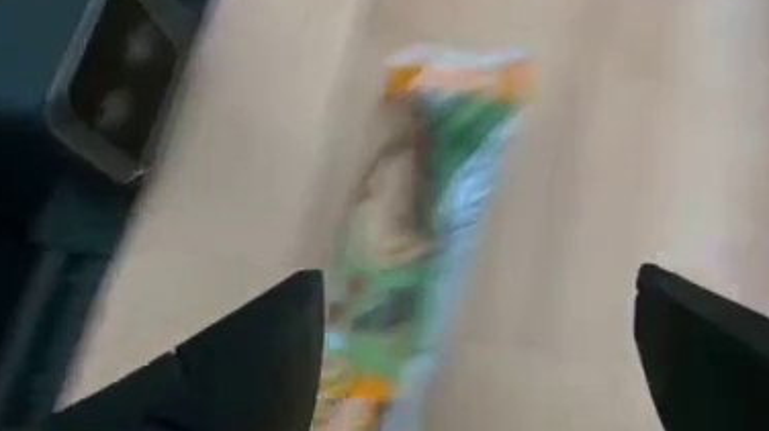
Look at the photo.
how much to nudge the hand left or right for the bar at (x=412, y=242)
Write numbers in words.
=> Left one centimetre.
remaining gripper advance to the bar at (x=412, y=242)? Write numbers in words.
=> Four centimetres.
